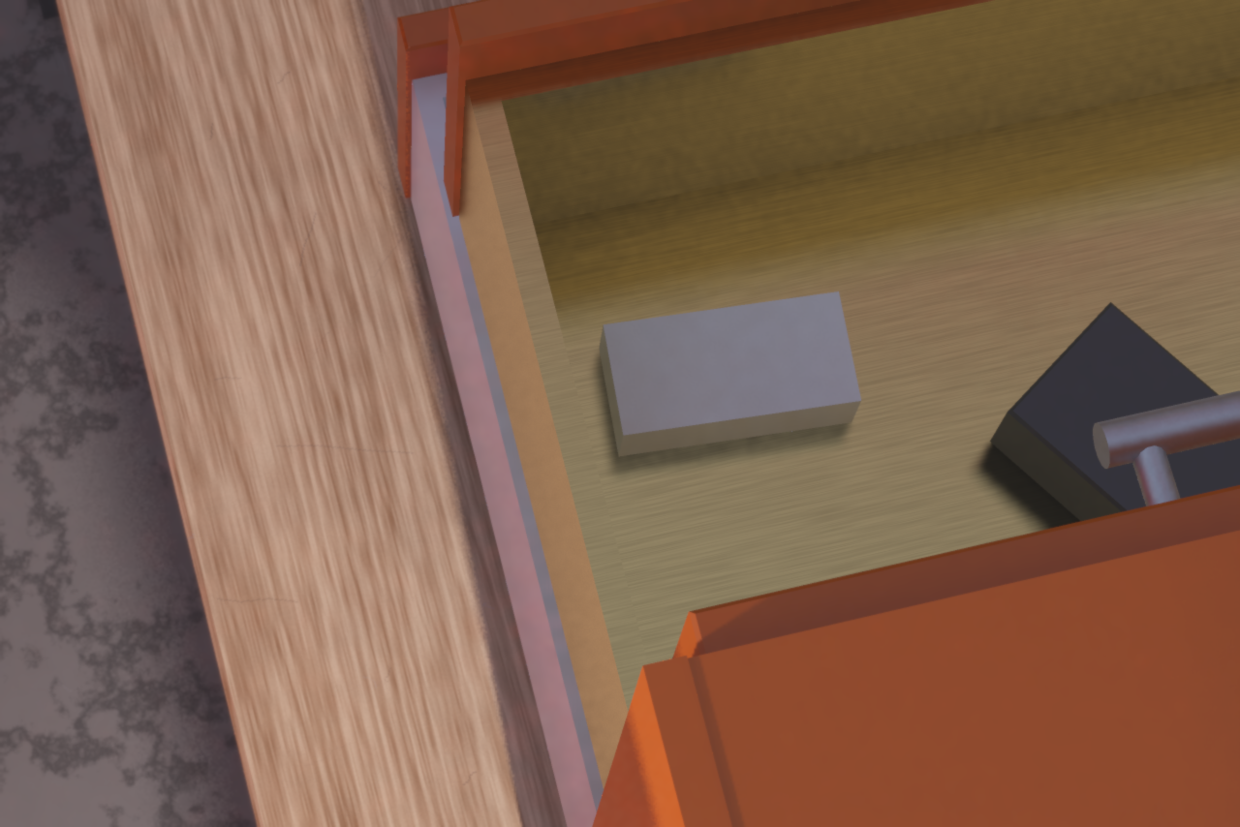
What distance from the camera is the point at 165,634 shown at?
6.348ft

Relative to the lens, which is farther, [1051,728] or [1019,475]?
[1019,475]

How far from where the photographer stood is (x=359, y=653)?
1030 mm

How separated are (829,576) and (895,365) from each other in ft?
0.225

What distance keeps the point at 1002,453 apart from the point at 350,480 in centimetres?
24.5

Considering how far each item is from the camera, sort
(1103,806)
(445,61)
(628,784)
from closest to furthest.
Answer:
1. (1103,806)
2. (628,784)
3. (445,61)

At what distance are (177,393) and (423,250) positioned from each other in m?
0.097

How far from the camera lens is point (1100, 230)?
0.937 meters

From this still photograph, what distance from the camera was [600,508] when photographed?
79.8 cm

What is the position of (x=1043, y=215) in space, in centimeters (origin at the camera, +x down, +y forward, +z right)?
(-6.0, 93.7, 12.8)

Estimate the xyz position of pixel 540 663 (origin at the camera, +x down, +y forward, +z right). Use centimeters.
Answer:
(7.9, 97.8, -2.5)

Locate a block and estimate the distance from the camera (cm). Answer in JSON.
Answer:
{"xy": [728, 373], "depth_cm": 89.3}

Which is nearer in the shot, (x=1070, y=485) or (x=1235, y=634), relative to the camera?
(x=1235, y=634)

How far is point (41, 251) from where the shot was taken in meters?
2.009

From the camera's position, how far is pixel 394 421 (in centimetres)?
105.6

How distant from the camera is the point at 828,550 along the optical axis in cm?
90.0

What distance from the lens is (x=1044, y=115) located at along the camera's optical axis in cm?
94.7

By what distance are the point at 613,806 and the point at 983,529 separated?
22.3 cm
